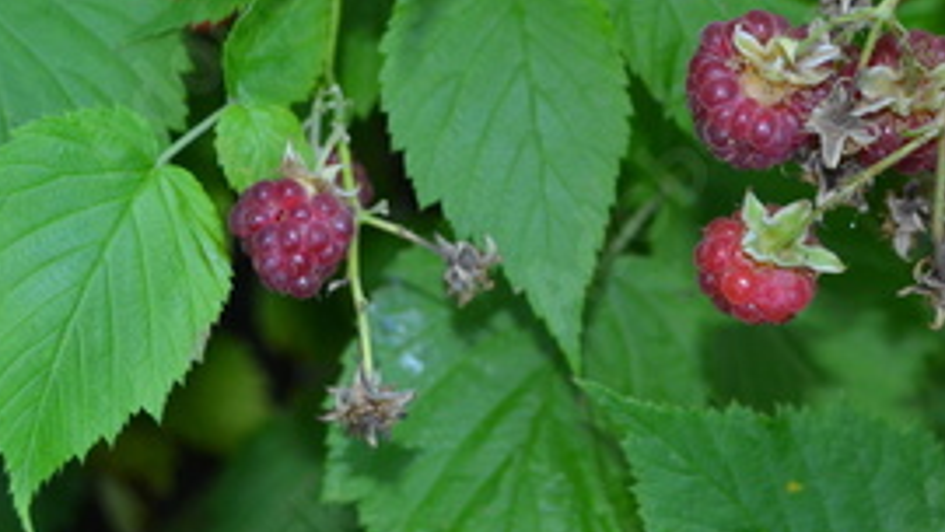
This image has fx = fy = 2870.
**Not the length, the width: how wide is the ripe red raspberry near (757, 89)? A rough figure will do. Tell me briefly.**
Looks like 2 centimeters.

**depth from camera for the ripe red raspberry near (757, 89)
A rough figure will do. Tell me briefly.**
It's about 36 centimeters away.

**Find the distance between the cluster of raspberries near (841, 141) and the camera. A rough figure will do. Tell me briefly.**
Estimated at 36 centimeters.

